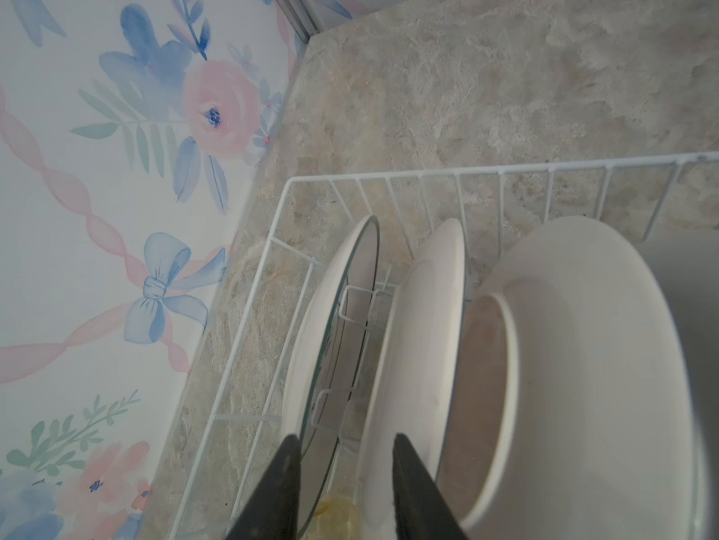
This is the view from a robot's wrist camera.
Question: Can you estimate how far the spot at pixel [499, 103] is from the spot at pixel [659, 61]?
a) 0.122 metres
b) 0.071 metres
c) 0.042 metres
Answer: a

Question: Of the spot at pixel [694, 175] and the spot at pixel [321, 151], which one is farther from the camera?
a) the spot at pixel [321, 151]
b) the spot at pixel [694, 175]
Answer: a

Question: How far does the camera sit from the spot at pixel [659, 61]?
a) 0.276 metres
b) 0.149 metres
c) 0.081 metres
d) 0.510 metres
Answer: a

Question: Which of the two, the spot at pixel [75, 503] or the spot at pixel [467, 516], is further from the camera?
a) the spot at pixel [75, 503]
b) the spot at pixel [467, 516]
Answer: a

Question: Depth reading at the spot at pixel [499, 103]?
a) 0.504 metres
b) 0.217 metres
c) 0.331 metres
Answer: c

Question: How far does the spot at pixel [467, 516] sit from the spot at pixel [694, 175]?
a) 0.135 metres
b) 0.285 metres
Answer: b

Question: Tell me the distance between the camera and the spot at pixel [306, 114].
a) 0.484 metres
b) 0.846 metres
Answer: a

